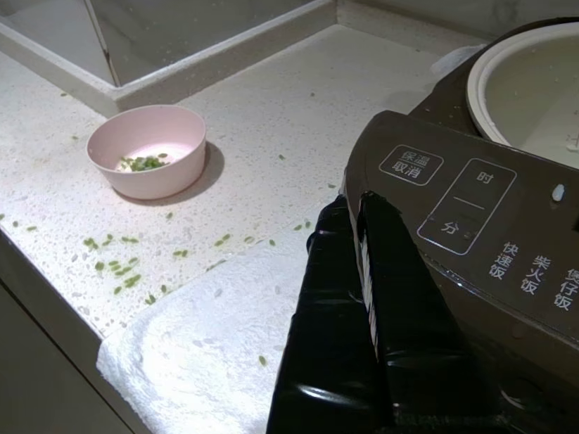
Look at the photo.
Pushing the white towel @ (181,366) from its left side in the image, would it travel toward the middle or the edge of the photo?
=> the middle
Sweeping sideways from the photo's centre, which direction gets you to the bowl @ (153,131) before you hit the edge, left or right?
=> left
